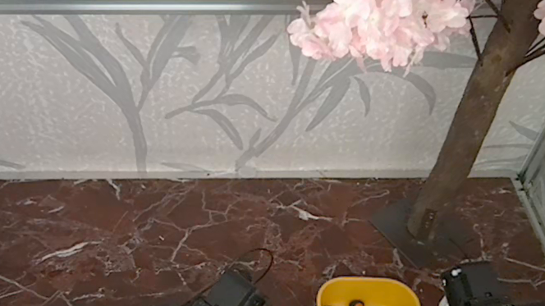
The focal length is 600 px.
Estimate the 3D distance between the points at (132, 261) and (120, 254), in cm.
2.9
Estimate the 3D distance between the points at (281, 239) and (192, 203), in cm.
19.2
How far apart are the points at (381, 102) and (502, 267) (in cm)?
37.6
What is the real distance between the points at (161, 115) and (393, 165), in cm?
49.5
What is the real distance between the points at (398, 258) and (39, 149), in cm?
73.0
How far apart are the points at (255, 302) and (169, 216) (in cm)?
48.5
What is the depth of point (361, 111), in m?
1.16
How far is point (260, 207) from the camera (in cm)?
118.2
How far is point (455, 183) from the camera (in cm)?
101.3
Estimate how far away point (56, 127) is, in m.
1.18
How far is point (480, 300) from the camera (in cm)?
71.4
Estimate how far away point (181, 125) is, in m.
1.18
